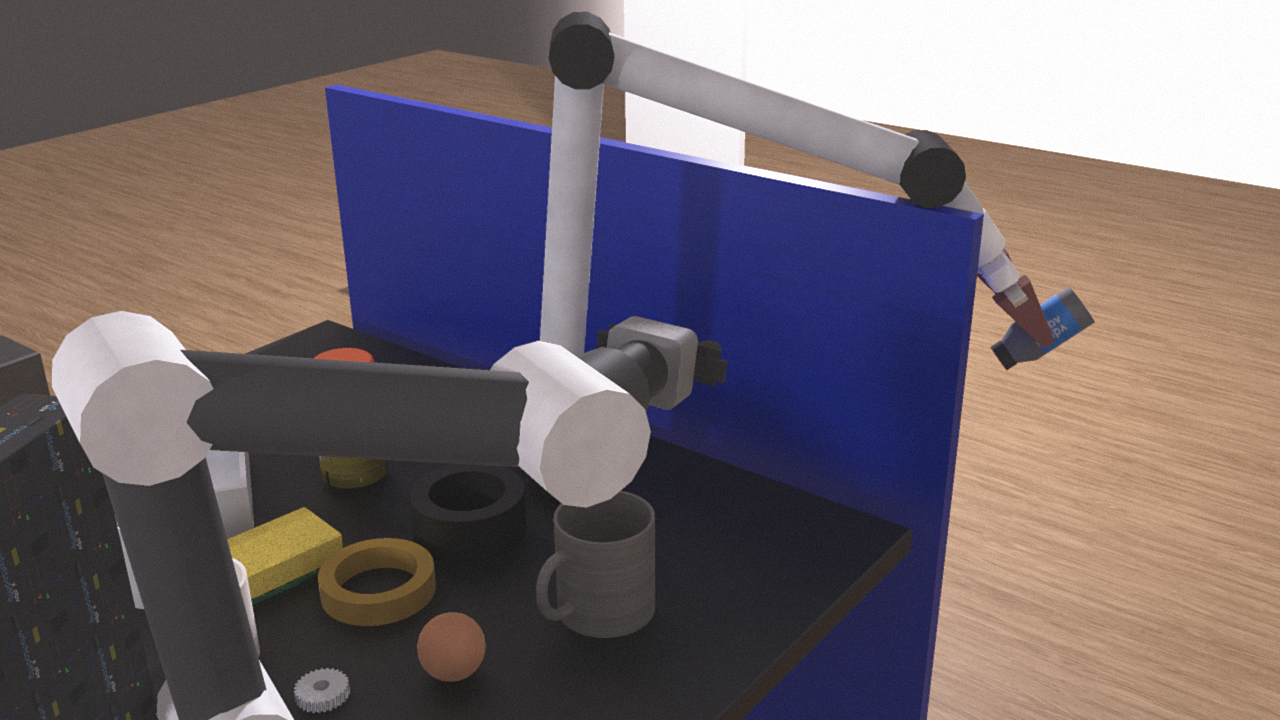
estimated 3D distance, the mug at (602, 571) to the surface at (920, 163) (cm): 47.5
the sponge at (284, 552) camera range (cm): 117.2
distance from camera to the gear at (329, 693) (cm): 102.9
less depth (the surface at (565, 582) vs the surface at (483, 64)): surface at (565, 582)
